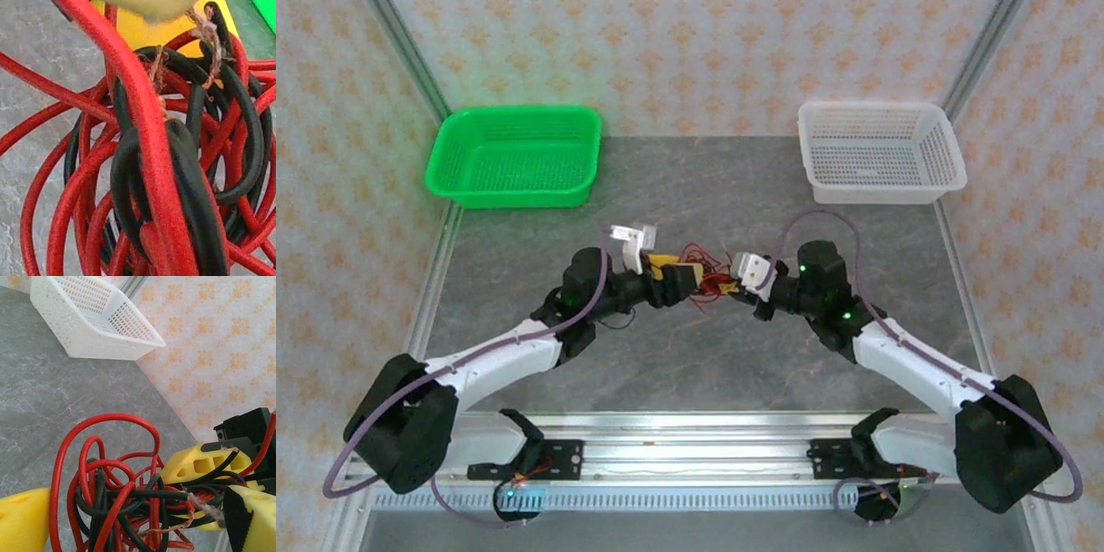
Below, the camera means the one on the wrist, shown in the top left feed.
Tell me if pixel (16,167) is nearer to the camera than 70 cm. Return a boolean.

True

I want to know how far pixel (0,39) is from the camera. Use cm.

Maybe 42.1 cm.

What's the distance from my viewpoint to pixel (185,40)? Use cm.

It's roughly 14.1 cm from the lens.

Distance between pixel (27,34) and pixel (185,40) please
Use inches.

They're about 12.7 in apart.

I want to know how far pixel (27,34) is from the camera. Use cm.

Approximately 43.5 cm.

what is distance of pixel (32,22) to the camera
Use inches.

The camera is 17.7 in from pixel (32,22).

